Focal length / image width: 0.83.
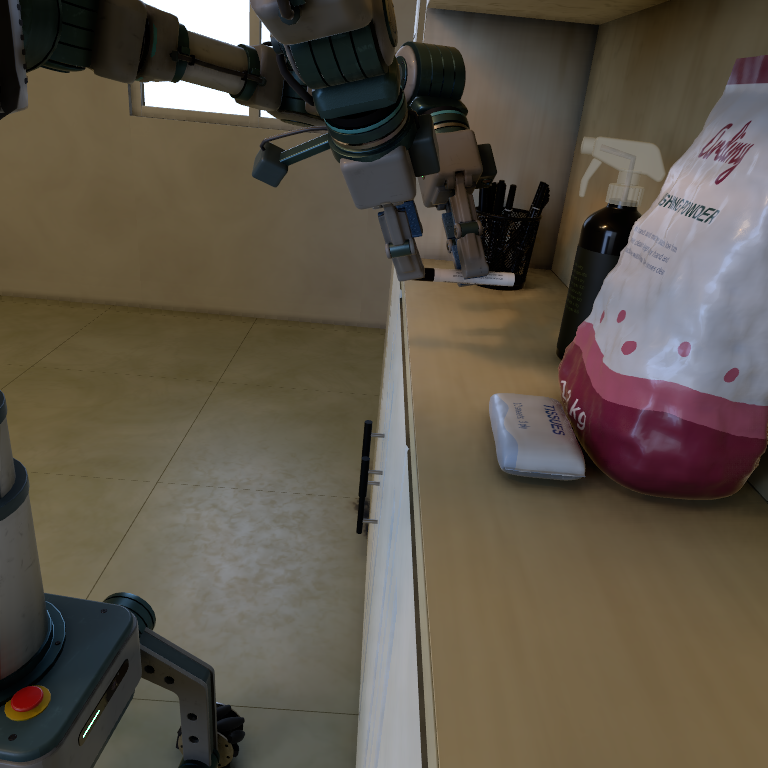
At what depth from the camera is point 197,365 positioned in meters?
2.672

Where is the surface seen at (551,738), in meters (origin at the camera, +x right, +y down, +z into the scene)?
(0.067, 0.142, 0.259)

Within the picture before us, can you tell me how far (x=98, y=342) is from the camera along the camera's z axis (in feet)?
9.196

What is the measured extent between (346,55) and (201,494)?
1600 millimetres

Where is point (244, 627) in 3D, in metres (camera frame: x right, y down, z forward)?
(-0.303, 0.530, 1.408)

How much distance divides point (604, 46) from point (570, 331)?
47.7 centimetres

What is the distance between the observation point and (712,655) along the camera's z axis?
308 mm

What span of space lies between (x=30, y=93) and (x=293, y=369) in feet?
5.630

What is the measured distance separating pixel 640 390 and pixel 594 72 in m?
0.665

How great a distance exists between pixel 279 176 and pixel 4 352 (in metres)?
2.541

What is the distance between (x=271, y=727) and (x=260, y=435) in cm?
111.2

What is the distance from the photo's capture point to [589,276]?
60.2 centimetres

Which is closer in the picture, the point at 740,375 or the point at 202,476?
the point at 740,375

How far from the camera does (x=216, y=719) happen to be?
3.431 ft

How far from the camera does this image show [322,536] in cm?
171.9

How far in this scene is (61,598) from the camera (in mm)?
907

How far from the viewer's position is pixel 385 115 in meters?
0.475

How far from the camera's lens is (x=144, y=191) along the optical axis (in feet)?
9.968

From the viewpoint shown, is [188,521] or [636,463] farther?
[188,521]

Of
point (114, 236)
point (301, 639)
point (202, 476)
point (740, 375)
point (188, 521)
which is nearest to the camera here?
point (740, 375)

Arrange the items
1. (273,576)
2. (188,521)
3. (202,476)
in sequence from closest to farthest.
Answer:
(273,576), (188,521), (202,476)

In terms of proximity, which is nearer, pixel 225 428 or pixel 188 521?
pixel 188 521

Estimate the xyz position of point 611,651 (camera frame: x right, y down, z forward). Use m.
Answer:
(0.107, 0.126, 0.304)
